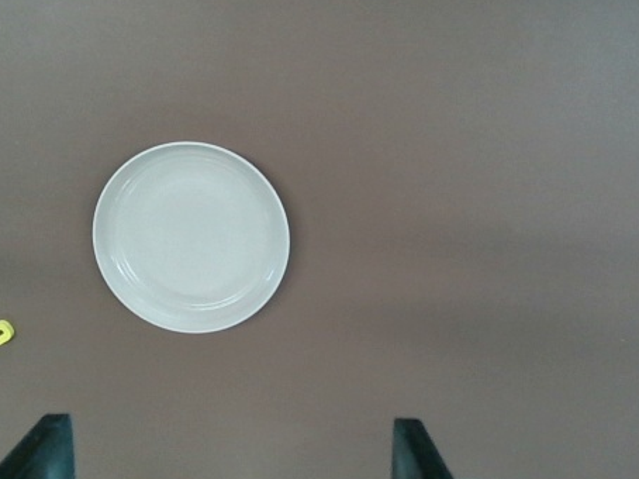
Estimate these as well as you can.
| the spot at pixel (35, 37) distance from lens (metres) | 0.504 |
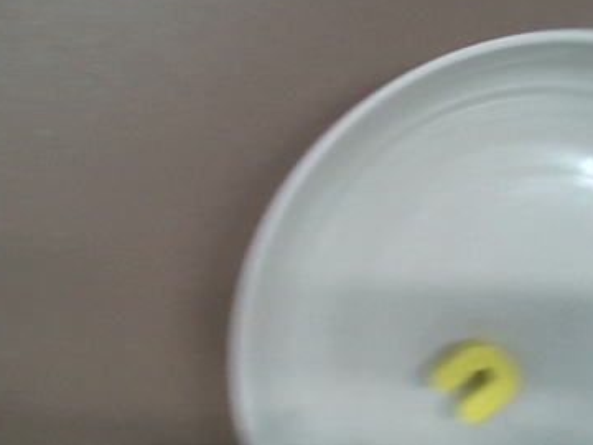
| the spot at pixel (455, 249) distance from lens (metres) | 0.207 |
